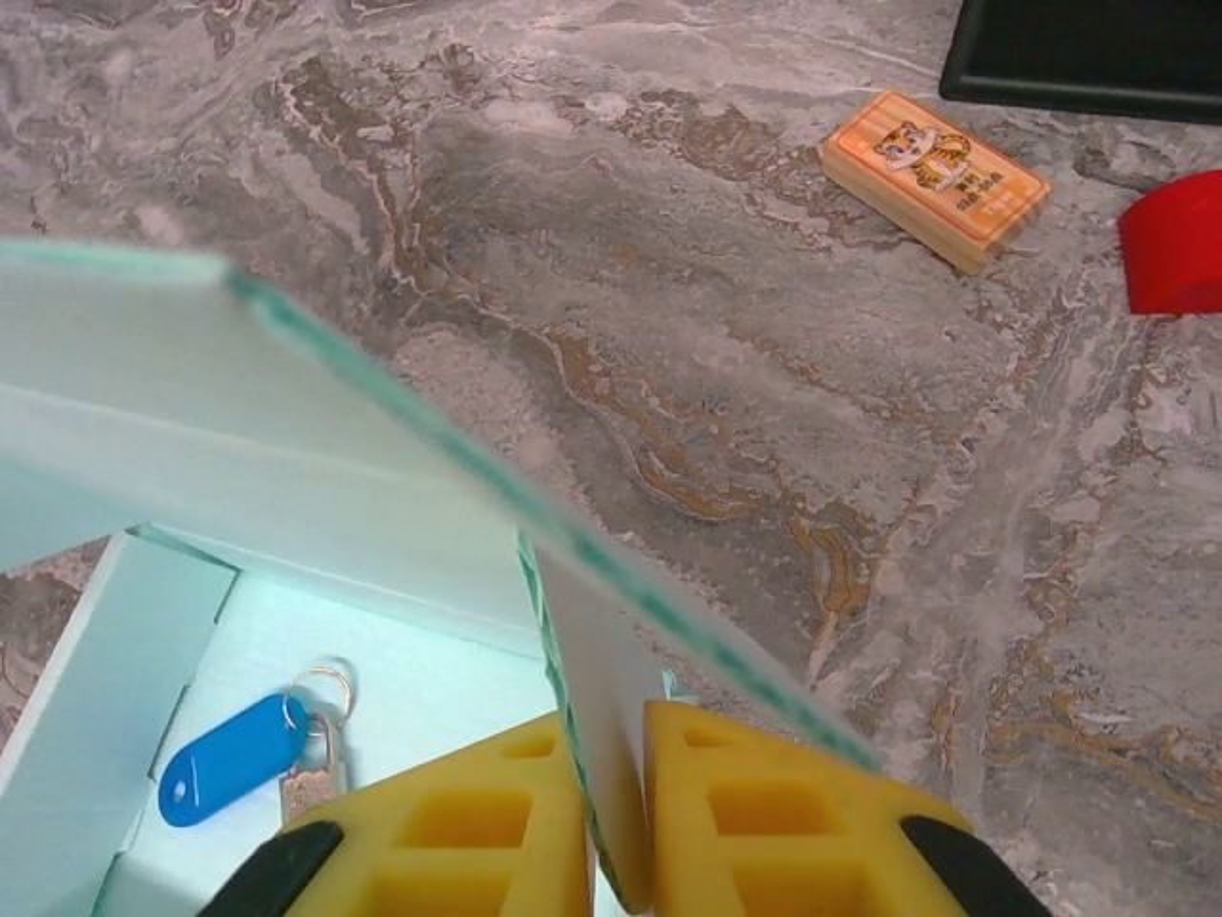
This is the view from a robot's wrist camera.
Q1. The red block @ (1173,228) is how far from the camera?
1) 19.4 cm
2) 41.4 cm
A1. 1

Q2. For my lab report, what is the width of the small wooden block @ (936,180)?
1) 1.5 cm
2) 3.1 cm
3) 6.5 cm
A2. 2

Q3. Straight-line distance, the red block @ (1173,228) to the small wooden block @ (936,180)?
1) 13.1 cm
2) 6.1 cm
A3. 2

